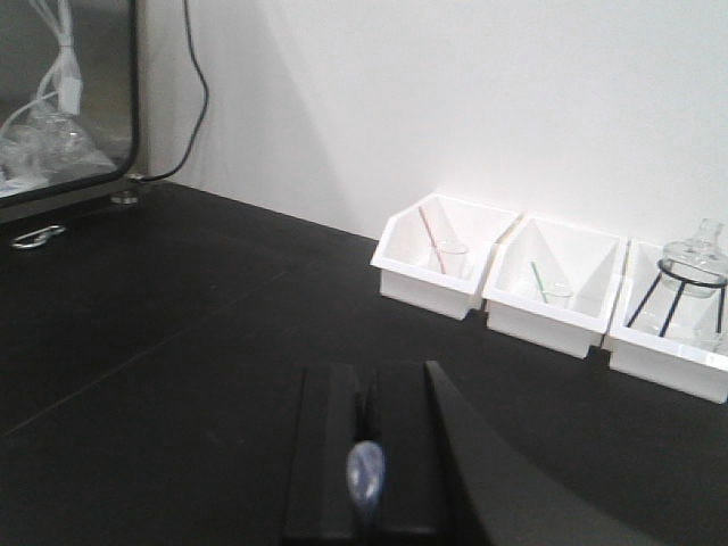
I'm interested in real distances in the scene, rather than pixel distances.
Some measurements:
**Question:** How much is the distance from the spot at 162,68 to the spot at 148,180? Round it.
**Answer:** I get 24 centimeters.

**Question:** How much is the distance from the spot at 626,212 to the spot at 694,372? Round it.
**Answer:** I get 27 centimeters.

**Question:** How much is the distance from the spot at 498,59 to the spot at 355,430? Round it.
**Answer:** I get 85 centimeters.

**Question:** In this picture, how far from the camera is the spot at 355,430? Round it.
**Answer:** 10 centimeters.

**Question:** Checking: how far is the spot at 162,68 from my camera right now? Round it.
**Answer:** 112 centimeters or so.

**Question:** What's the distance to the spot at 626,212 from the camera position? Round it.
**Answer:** That's 83 centimeters.

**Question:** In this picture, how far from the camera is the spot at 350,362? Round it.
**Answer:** I'd say 65 centimeters.

